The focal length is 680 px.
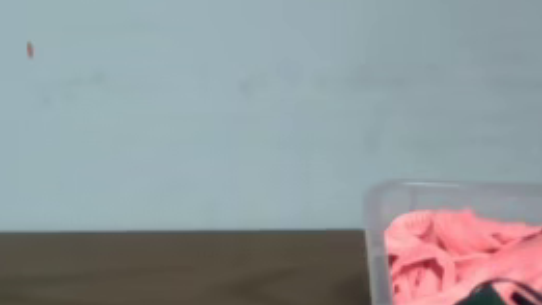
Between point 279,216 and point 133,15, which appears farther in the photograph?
point 279,216

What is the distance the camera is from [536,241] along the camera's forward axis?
35.5 cm

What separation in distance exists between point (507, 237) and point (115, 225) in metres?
0.392

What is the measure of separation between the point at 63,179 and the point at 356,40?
29.1 cm

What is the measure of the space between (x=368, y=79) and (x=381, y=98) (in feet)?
0.067

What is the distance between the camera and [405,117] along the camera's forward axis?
0.606 meters

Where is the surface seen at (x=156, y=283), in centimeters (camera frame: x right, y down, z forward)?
(-9.4, 11.0, 56.2)

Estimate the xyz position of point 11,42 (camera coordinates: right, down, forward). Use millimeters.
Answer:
(-212, -88, 590)

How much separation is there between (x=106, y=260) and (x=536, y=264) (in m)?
0.384

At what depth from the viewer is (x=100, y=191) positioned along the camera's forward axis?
2.086ft

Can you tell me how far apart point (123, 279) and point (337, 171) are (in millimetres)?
213

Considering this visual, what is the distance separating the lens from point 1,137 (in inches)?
24.39

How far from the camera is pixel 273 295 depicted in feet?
1.772

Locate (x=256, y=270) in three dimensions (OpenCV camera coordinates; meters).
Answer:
(-0.012, 0.102, 0.576)

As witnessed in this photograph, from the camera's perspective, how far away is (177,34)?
23.01 inches

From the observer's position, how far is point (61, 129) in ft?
2.018

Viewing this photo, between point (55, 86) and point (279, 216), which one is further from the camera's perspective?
point (279, 216)

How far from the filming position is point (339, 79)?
0.595 meters

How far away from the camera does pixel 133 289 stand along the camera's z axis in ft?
1.813

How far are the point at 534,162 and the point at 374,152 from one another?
153mm
